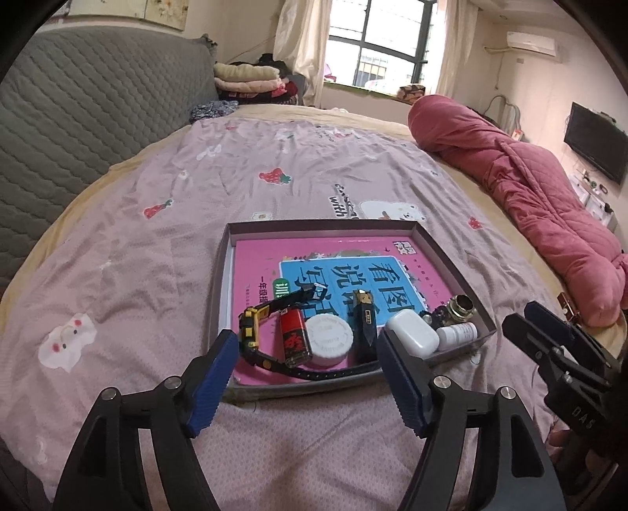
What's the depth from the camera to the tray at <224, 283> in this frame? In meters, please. about 0.263 m
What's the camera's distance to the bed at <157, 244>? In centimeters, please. about 29.9 cm
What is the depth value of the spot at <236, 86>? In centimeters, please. about 134.0 cm
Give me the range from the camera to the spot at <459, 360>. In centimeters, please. about 22.7 cm
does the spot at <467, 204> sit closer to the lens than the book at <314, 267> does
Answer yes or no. no
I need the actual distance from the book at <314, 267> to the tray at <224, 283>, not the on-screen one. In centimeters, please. about 11.4 cm
